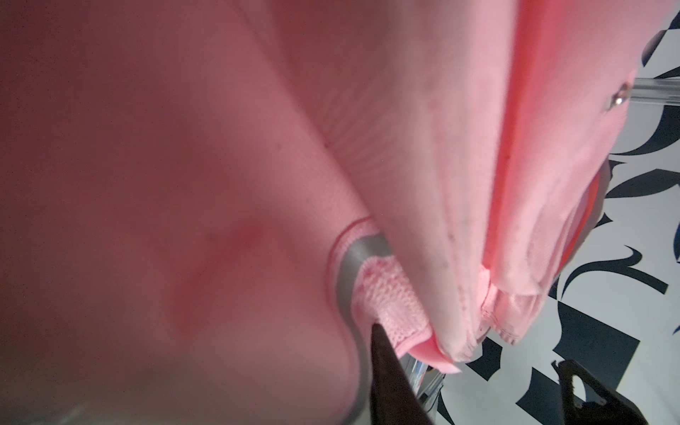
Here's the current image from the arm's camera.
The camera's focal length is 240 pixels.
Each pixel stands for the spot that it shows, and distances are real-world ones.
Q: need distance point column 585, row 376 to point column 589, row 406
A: 0.033m
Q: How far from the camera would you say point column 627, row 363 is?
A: 0.490m
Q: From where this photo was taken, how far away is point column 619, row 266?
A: 0.515m
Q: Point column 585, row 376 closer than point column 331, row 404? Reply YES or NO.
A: NO
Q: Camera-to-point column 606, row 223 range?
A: 0.536m
